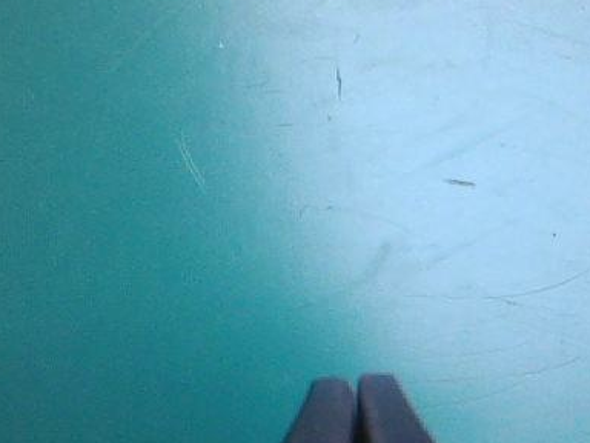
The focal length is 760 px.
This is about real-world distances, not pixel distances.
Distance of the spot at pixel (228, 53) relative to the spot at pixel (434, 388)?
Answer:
0.125 meters.
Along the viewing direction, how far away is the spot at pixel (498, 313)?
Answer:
0.233 meters.
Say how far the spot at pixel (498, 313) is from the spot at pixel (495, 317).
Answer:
0.002 meters.
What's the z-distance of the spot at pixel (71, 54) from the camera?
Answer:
0.250 meters.
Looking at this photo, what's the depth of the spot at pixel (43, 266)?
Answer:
0.242 meters.
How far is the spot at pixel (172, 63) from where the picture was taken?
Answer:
0.248 meters.
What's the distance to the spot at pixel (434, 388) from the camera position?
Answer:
0.232 meters.
